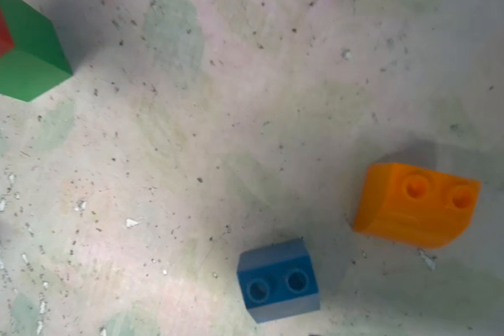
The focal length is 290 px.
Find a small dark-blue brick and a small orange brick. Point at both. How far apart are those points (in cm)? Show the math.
Small dark-blue brick: pixel (279, 281), depth ≈ 12.0 cm
Small orange brick: pixel (416, 205), depth ≈ 11.0 cm
Difference in the image plane ≈ 5.8 cm
Depth difference = 12.0 − 11.0 = 1.0 cm
Distance = √(difference in the image plane² + depth difference²) = √(5.8² + 1.0²) = 5.9 cm
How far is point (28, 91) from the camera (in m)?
0.16
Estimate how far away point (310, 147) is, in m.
0.14
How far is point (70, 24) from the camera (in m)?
0.16
